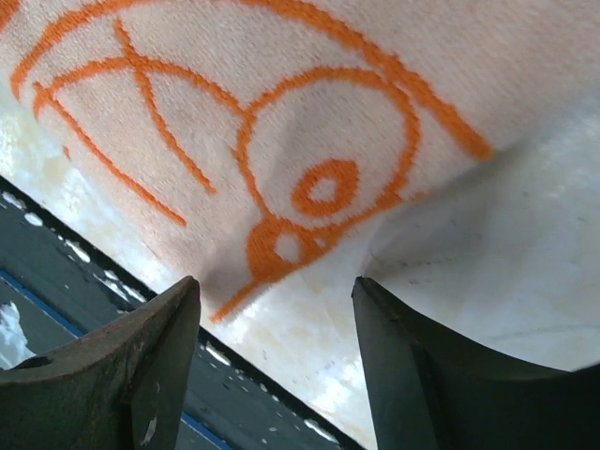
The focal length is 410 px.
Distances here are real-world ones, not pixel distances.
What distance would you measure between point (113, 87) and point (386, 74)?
8.7 centimetres

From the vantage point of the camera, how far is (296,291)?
169 millimetres

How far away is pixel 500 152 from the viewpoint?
11.8 centimetres

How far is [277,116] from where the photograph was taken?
0.387 ft

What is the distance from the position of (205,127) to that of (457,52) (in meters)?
0.074

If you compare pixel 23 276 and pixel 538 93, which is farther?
pixel 23 276

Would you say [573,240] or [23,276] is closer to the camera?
[573,240]

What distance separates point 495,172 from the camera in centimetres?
12.1

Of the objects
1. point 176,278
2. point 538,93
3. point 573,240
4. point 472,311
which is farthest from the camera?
point 176,278

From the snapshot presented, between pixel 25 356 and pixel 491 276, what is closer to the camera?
pixel 491 276

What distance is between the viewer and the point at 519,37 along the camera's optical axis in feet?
0.308

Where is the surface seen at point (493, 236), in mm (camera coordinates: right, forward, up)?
(61, 130, -4)

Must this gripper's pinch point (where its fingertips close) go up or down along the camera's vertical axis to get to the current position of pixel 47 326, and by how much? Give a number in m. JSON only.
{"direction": "down", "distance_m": 0.042}

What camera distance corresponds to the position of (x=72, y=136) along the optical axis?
0.142m

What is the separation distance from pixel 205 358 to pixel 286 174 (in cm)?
12.7

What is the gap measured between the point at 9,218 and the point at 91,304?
6.7cm

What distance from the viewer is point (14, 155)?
7.90 inches

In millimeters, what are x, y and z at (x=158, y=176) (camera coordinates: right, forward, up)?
(-50, 141, 17)

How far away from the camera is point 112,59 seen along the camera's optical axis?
0.417 feet

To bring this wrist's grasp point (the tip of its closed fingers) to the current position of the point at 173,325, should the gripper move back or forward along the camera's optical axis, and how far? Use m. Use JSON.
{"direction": "back", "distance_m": 0.040}

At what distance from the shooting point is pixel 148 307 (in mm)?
108

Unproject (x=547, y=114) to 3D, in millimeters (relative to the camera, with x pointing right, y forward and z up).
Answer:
(64, 106, 29)

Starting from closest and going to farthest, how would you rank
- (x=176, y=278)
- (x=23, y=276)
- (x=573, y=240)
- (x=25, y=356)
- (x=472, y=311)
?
(x=573, y=240)
(x=472, y=311)
(x=176, y=278)
(x=23, y=276)
(x=25, y=356)

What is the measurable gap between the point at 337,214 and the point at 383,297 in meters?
0.030

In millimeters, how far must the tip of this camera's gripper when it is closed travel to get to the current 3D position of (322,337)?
42

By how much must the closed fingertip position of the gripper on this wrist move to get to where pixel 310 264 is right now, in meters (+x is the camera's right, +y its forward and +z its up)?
(0.012, 0.013, 0.006)

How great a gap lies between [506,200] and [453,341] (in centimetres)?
5.7
